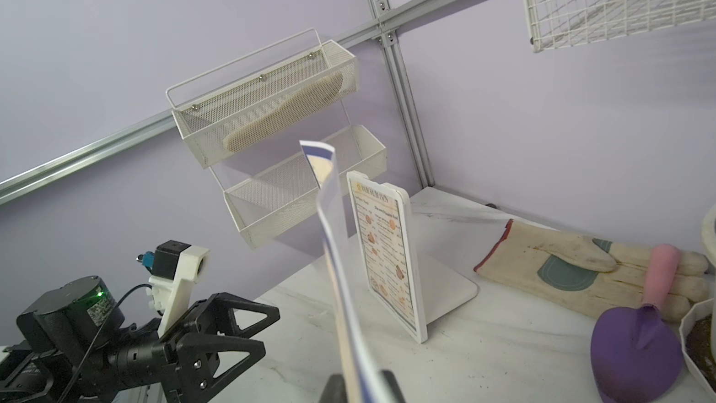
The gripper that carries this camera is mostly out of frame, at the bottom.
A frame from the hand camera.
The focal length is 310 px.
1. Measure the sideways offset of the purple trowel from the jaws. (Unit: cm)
28.3 to the right
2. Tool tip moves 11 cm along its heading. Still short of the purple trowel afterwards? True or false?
True.
